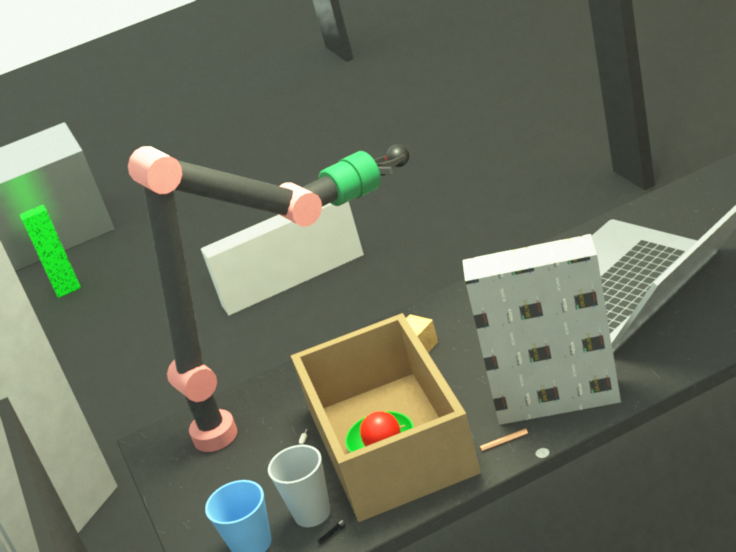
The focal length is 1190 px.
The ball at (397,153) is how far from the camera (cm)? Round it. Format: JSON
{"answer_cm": 206}
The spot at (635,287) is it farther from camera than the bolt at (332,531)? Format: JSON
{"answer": true}
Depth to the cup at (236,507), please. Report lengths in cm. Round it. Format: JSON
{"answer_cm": 181}
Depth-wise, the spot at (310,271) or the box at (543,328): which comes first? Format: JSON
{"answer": "box at (543,328)"}
